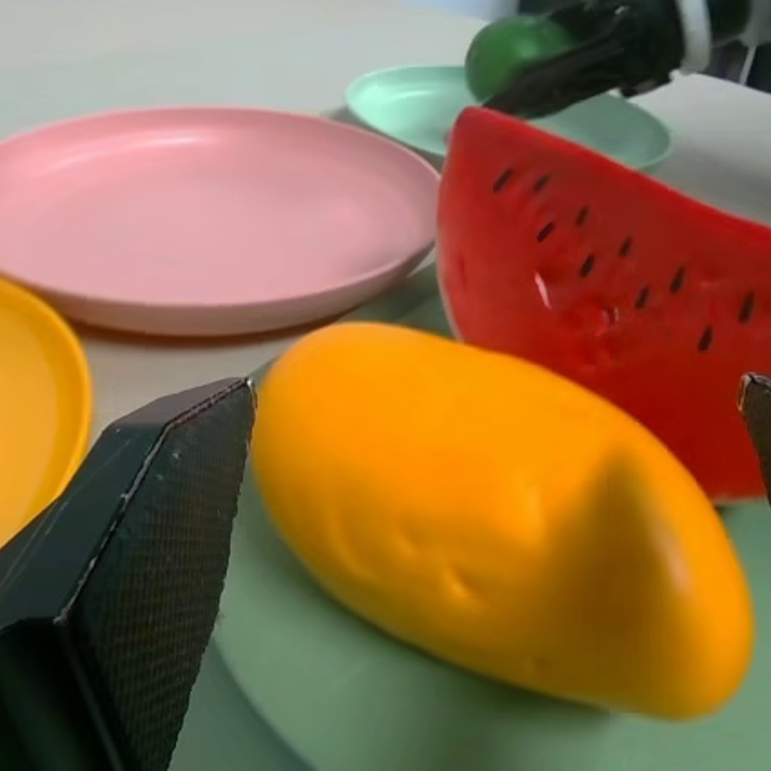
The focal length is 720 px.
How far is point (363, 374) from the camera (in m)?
0.14
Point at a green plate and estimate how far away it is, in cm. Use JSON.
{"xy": [412, 104], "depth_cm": 46.8}
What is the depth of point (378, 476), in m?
0.12
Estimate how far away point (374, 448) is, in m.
0.13
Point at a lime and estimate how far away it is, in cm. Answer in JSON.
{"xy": [510, 44], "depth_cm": 33.9}
